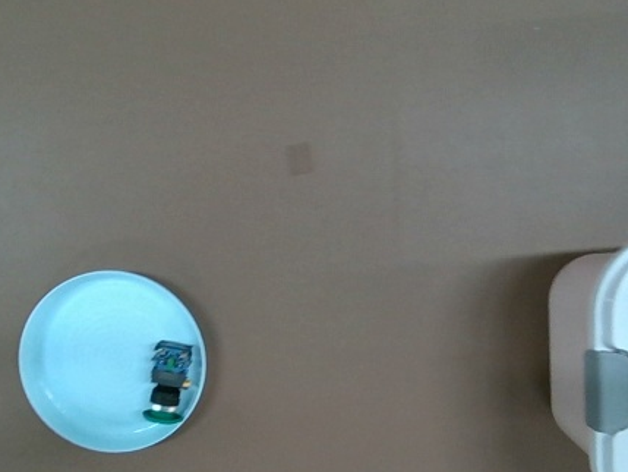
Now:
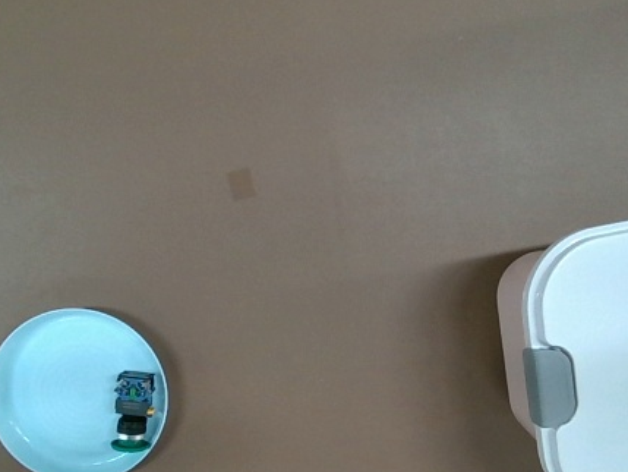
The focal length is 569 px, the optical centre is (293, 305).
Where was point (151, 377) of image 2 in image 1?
[189, 349]
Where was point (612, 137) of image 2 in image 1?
out of view
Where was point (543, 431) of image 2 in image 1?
[599, 436]
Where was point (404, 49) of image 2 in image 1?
[479, 34]
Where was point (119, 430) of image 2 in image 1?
[152, 400]
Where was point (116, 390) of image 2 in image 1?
[153, 359]
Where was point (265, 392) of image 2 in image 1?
[304, 374]
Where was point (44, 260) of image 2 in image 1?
[90, 219]
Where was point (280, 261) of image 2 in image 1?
[331, 242]
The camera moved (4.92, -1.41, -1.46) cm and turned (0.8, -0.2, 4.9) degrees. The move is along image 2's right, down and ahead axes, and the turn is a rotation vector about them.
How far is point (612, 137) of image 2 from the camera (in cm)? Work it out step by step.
Same point in image 1: out of view, so can't triangulate
Depth ~ 58.4 cm
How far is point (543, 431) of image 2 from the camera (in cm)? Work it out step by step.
Same point in image 1: (599, 436)
Lens distortion: small
Without the rotation = (599, 436) rotated by (-0.8, 0.2, -4.9) degrees = (613, 418)
Parallax in x = 613 - 543 = 70 px
Pixels from centre = 613 - 293 = 320 px
Depth = (focal length * move right - pixels from centre * move ahead) / parallax = (569 * 4.92 - 320 * (-1.46)) / 70 = (2799.48 - (-467.2)) / 70 = 3266.68 / 70 = 46.7 cm
